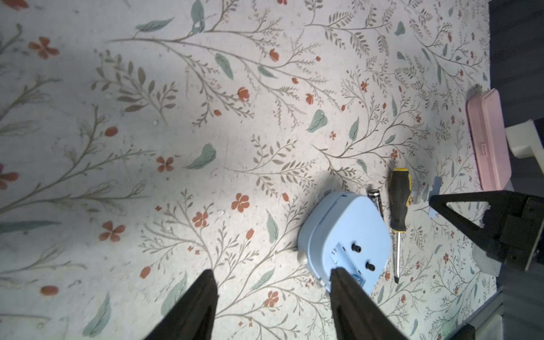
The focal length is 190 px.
How far are you from the battery located at (374, 191)? Measure from the fingertips. Measure in millimeters. The battery located at (374, 191) is 200 mm away.
Is the screwdriver located at (399, 182) sitting left or right of the fingertips? The answer is right.
how far is the screwdriver located at (399, 182) in front of gripper along the direction its pointing
Measure in millimeters. About 156 mm, forward only.
